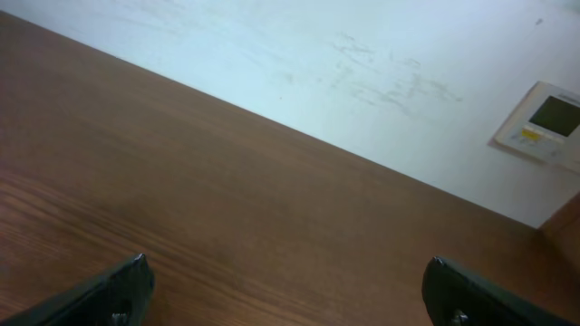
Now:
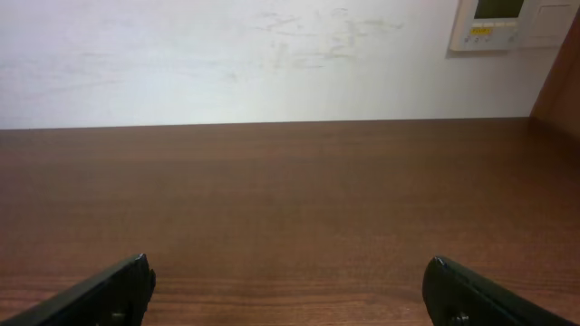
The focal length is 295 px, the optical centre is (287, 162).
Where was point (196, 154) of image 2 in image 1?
[226, 133]
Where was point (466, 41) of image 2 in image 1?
[512, 137]
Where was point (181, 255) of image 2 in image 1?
[187, 224]
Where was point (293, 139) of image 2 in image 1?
[319, 158]
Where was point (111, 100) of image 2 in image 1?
[167, 49]
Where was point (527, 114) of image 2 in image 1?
[537, 226]
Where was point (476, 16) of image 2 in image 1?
[531, 120]
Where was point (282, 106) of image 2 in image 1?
[320, 123]
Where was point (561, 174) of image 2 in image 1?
[555, 297]
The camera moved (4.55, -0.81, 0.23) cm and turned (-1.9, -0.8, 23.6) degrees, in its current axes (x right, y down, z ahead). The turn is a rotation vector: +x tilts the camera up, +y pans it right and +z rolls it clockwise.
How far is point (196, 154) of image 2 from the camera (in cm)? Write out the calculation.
Match in image 1: (226, 133)
Lens distortion: small
Without the rotation = (226, 133) rotated by (1.9, 0.8, -23.6) degrees = (222, 150)
Parallax in x = 222 - 196 = 26 px
Pixels from centre = 222 - 287 = -65 px
Depth = (focal length * move right - pixels from centre * move ahead) / parallax = (295 * 4.55 - (-65) * 0.23) / 26 = (1342.25 - (-14.95)) / 26 = 1357.2 / 26 = 52.2 cm
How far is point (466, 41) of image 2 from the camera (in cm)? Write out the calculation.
Match in image 1: (512, 137)
Lens distortion: small
Without the rotation = (512, 137) rotated by (1.9, 0.8, -23.6) degrees = (489, 36)
Parallax in x = 489 - 466 = 23 px
Pixels from centre = 489 - 287 = 202 px
Depth = (focal length * move right - pixels from centre * move ahead) / parallax = (295 * 4.55 - 202 * 0.23) / 23 = (1342.25 - 46.46) / 23 = 1295.79 / 23 = 56.3 cm
